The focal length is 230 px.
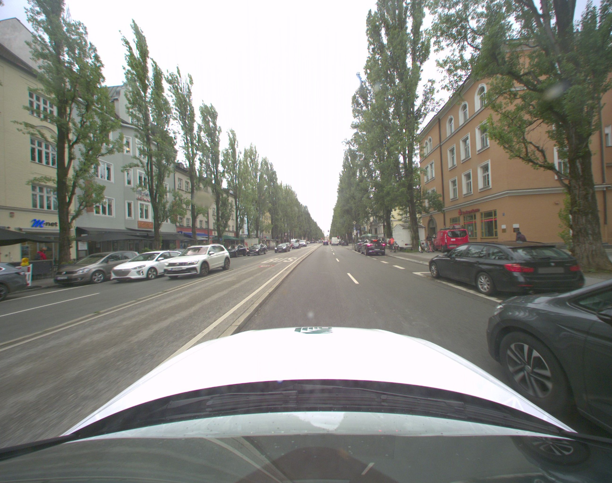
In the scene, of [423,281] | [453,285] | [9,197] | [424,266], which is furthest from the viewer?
[9,197]

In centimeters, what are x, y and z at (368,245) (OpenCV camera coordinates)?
(553, 48, 2187)

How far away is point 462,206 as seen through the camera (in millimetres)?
25581

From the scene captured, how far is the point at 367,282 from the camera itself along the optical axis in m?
8.39

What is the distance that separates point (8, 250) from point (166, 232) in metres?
16.4

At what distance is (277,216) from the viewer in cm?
6937

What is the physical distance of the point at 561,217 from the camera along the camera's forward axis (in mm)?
8950

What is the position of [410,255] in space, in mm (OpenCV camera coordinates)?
(8622, 1273, 19684)

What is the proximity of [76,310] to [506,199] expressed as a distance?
1056 inches

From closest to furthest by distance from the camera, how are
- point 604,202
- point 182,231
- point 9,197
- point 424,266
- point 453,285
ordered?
1. point 453,285
2. point 424,266
3. point 9,197
4. point 604,202
5. point 182,231

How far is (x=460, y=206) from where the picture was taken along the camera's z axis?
26.0m

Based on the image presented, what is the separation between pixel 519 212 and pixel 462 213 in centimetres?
672

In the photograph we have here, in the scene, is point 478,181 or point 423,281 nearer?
point 423,281

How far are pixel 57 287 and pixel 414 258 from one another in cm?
2020

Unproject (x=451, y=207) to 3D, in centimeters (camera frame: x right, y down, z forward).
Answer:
(1697, -391, 2745)

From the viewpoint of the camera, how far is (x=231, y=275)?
1047cm

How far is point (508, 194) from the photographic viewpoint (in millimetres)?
19015

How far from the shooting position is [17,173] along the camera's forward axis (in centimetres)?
1720

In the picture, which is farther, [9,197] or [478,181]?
[478,181]

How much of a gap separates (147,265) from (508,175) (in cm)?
2650

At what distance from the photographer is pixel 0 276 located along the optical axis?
8072mm

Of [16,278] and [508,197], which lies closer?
[16,278]

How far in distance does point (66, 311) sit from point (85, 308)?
0.36 metres
